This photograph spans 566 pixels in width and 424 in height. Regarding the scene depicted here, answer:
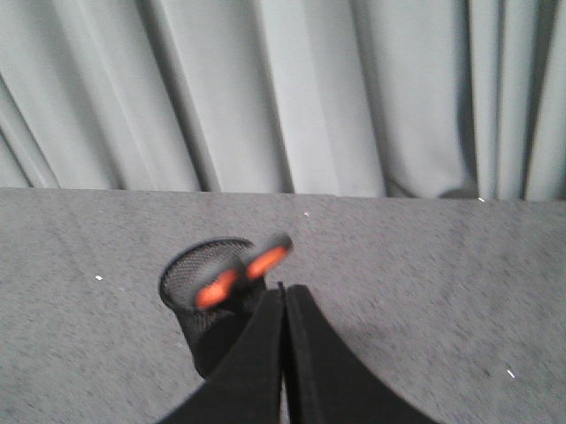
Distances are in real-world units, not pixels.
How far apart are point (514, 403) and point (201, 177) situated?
51.8cm

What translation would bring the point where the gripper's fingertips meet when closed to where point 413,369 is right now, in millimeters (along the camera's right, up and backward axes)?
(103, -105, -240)

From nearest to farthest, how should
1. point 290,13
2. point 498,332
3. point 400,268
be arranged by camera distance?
1. point 498,332
2. point 400,268
3. point 290,13

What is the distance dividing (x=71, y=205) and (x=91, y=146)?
0.10 metres

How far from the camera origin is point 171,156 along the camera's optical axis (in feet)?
2.16

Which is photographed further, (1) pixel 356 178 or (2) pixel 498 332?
(1) pixel 356 178

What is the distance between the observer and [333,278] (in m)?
0.46

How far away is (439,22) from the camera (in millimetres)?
481

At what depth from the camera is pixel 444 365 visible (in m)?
0.36

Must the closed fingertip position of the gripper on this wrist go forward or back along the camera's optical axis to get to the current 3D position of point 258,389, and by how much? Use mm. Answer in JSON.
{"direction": "back", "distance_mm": 49}

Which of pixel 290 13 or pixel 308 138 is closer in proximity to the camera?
pixel 290 13

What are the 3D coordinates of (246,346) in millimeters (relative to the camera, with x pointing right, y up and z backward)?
(-8, -27, -82)

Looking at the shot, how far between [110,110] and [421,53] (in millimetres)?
468

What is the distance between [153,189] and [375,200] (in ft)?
1.20

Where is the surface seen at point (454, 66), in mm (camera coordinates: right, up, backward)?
(194, 157, -504)

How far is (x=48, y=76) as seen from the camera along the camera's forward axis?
64.4 centimetres

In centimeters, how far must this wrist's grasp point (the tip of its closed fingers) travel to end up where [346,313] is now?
31.7

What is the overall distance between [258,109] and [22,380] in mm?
406

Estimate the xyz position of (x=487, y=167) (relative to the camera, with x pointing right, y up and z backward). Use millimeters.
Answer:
(248, 44, -537)

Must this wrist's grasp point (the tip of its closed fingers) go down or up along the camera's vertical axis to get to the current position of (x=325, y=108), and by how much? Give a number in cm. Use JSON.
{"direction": "up", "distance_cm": 14.9}

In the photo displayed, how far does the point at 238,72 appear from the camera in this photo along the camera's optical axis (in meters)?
0.56

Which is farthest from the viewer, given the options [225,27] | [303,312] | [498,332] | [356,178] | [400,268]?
[356,178]

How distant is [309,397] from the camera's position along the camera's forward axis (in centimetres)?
6.5

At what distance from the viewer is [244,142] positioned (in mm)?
616

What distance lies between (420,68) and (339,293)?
28.3 cm

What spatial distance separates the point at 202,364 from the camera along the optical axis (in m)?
0.36

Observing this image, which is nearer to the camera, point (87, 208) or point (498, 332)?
point (498, 332)
